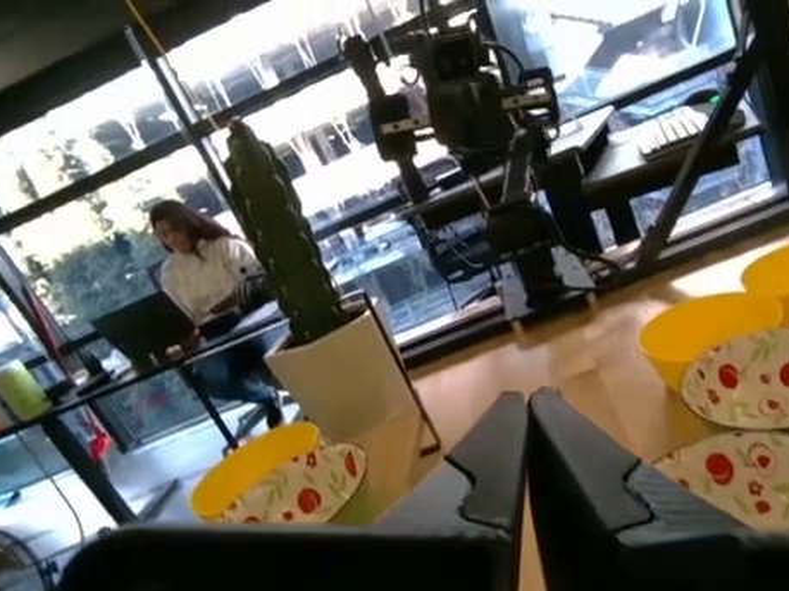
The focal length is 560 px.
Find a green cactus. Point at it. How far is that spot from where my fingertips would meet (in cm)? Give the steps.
Where the fingertips would meet: pixel (525, 413), depth ≈ 11.0 cm
Green cactus: pixel (271, 217), depth ≈ 58.4 cm
Forward = object depth − fingertip depth = 58.4 − 11.0 = 47.4 cm
Right of the fingertips ≈ -22.3 cm
Down from the fingertips ≈ -12.1 cm
Straight-line distance = √(forward² + right² + down²) = √(47.4² + (-22.3)² + (-12.1)²) = 53.8 cm
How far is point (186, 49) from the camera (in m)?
2.96
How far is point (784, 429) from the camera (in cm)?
31.7
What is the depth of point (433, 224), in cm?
129.5
